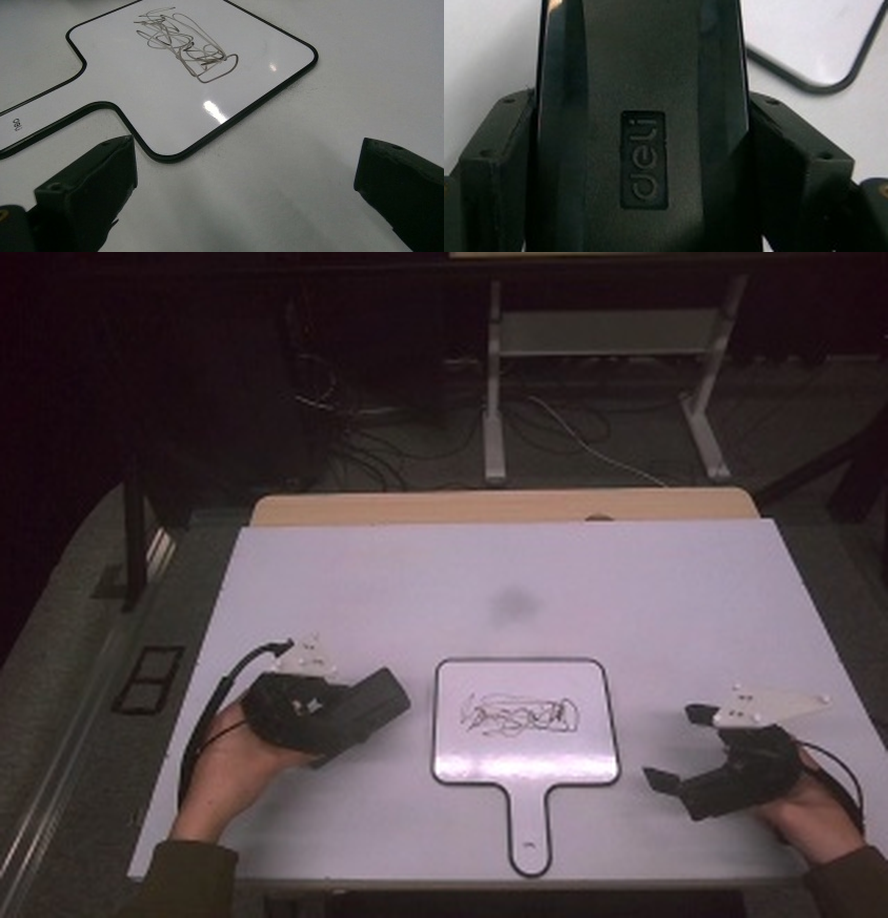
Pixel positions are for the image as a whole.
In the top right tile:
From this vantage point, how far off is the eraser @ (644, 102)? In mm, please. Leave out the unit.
80
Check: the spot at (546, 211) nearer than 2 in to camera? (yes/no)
No.
